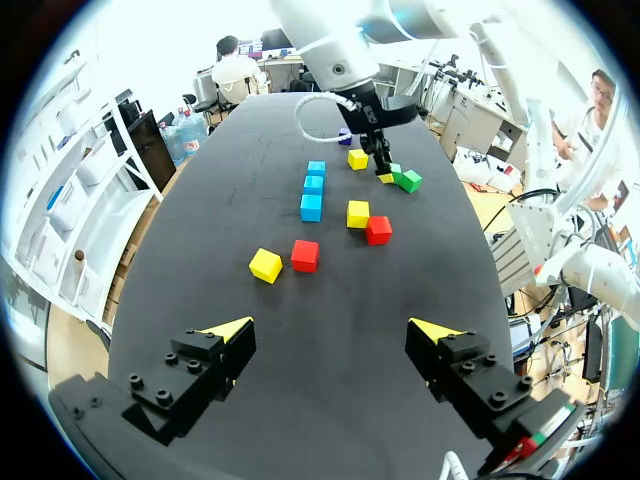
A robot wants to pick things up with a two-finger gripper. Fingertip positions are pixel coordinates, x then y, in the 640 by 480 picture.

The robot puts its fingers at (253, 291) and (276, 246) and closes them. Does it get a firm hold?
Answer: Yes

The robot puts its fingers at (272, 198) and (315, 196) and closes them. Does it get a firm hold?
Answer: No

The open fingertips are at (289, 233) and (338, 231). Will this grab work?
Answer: No

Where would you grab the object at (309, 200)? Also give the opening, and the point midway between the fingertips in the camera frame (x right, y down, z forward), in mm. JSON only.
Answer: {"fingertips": [[295, 211], [327, 212]], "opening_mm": 50, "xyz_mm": [-29, -53, 333]}

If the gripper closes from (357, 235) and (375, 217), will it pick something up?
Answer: Yes

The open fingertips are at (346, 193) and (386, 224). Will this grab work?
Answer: No

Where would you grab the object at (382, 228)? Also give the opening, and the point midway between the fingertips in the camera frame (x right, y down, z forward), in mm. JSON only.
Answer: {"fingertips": [[342, 212], [391, 241]], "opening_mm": 90, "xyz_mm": [57, -29, 324]}

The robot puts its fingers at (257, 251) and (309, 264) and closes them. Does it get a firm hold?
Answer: No

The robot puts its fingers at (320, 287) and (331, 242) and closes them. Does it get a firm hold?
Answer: No

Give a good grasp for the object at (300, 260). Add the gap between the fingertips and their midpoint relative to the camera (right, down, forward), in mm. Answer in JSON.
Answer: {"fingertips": [[286, 257], [325, 262]], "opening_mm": 54, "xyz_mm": [-32, 20, 287]}

